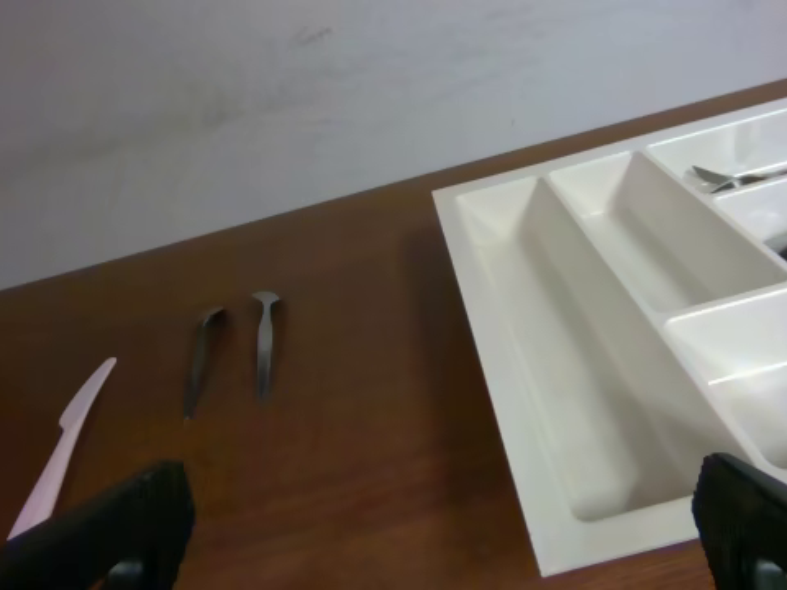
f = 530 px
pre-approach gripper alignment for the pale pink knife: 26 centimetres to the left, 19 centimetres down.
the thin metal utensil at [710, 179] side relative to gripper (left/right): Right.
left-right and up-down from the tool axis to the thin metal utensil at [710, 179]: 22 centimetres to the right, 4 centimetres down.
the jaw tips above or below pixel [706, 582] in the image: Above.
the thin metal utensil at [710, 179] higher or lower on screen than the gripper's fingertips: Higher.
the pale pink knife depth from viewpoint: 33 centimetres.
